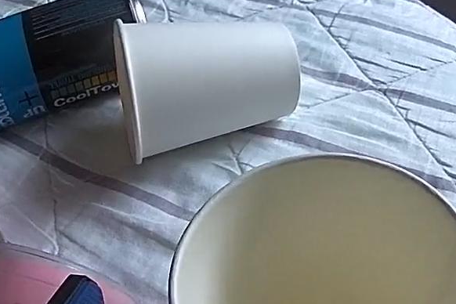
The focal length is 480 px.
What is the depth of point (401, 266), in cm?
13.6
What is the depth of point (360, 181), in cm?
13.4
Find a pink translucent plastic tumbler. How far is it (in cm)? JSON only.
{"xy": [16, 281], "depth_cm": 13.4}
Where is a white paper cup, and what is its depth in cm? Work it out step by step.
Location: (190, 80)
Edges: (201, 22), (217, 136)
Apparent size = √((217 − 201)² + (136 − 22)²) = 115 px
Real size ≈ 5.6 cm
Distance = focal length × real size / apparent size = 480 × 5.6 / 115 = 23.4 cm
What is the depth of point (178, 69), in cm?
21.3
